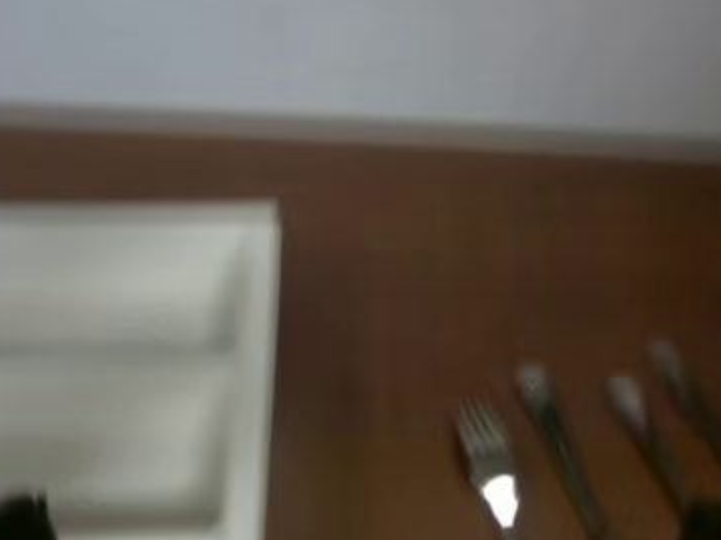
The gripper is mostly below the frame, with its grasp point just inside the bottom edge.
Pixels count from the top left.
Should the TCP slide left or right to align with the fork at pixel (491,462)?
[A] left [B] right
B
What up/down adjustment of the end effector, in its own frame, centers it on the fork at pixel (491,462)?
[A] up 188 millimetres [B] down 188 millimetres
B
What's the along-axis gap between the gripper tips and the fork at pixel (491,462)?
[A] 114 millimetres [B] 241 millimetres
B
